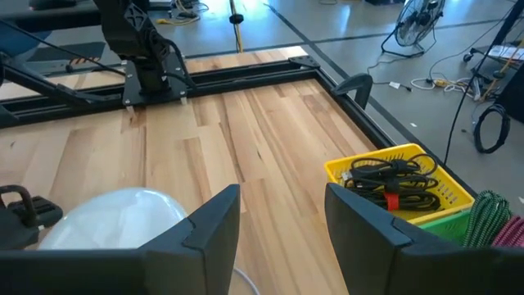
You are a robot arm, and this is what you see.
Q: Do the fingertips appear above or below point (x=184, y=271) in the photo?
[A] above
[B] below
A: A
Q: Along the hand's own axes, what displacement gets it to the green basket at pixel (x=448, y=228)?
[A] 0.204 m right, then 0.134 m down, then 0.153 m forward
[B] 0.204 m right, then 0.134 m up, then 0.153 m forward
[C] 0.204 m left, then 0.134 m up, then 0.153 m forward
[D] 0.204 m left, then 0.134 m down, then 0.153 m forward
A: A
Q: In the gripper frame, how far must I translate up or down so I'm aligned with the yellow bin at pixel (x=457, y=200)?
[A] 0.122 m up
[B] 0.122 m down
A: B
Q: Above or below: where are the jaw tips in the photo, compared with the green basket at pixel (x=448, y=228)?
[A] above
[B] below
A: A
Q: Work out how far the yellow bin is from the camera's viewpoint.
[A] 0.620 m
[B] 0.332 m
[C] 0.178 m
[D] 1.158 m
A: B
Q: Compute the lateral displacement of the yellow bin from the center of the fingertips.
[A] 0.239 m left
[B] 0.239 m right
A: B
